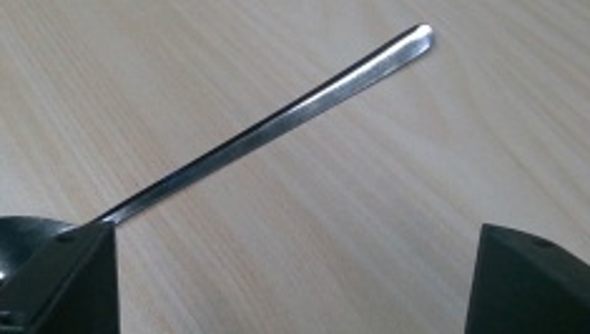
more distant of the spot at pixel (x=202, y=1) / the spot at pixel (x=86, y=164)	the spot at pixel (x=202, y=1)
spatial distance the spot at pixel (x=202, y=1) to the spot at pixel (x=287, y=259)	4.1 in
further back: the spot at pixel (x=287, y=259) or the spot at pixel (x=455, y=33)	the spot at pixel (x=455, y=33)
